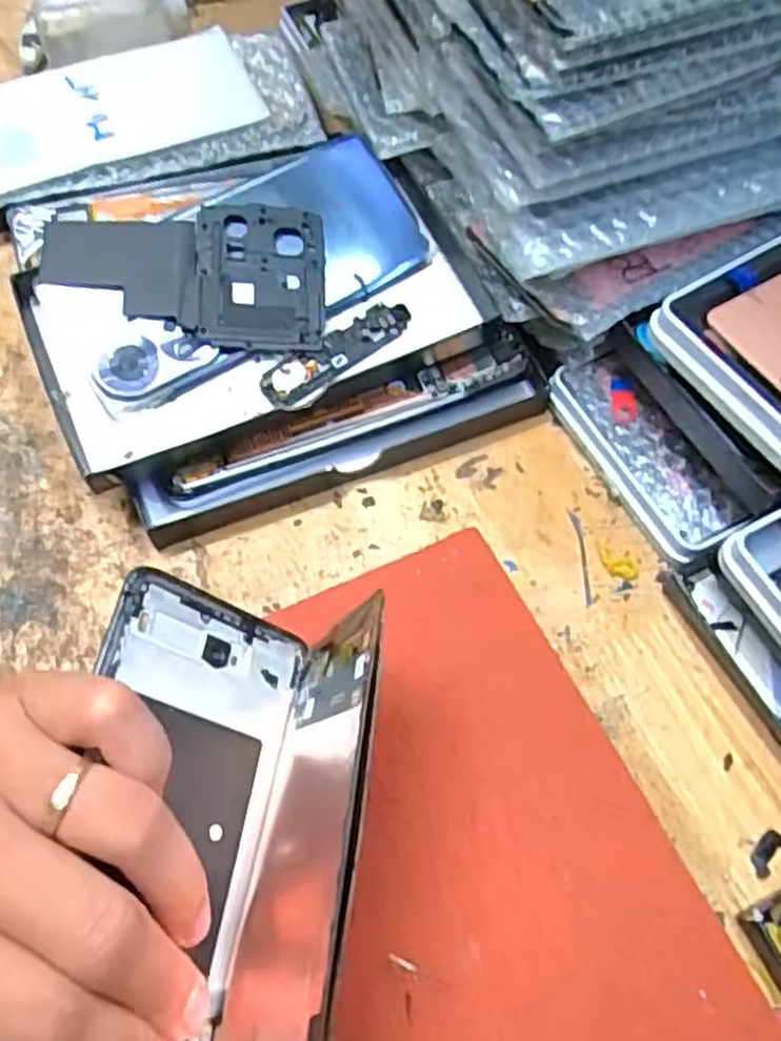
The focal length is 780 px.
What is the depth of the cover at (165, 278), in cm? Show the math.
Endpoints: (38, 278), (325, 278)
Real size ≈ 11.7 cm
Size in the image = 325 - 38 = 287 px
Distance from the camera = focal length · real size / size in the image = 780 · 11.7 / 287 = 31.8 cm
